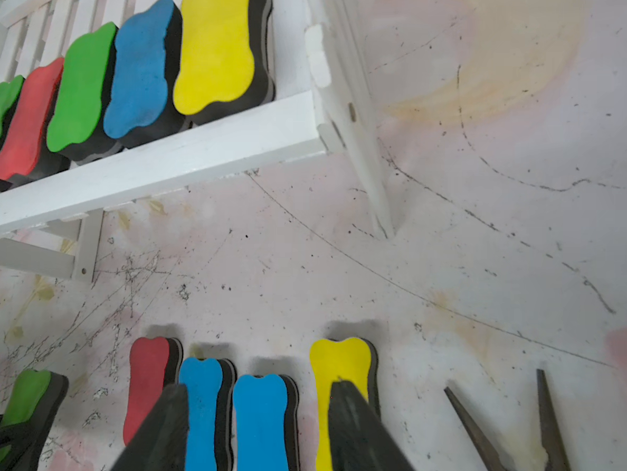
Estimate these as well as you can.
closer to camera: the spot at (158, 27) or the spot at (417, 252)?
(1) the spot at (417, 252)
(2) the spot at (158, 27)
2
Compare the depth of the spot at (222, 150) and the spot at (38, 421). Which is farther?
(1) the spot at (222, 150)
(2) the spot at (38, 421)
2
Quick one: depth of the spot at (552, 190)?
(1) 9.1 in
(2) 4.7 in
1
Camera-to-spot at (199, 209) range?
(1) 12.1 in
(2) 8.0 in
1
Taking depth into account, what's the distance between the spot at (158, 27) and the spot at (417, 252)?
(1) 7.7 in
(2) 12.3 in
1
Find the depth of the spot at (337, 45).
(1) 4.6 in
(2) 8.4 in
1
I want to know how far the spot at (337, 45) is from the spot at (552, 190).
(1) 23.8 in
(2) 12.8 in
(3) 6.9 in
3
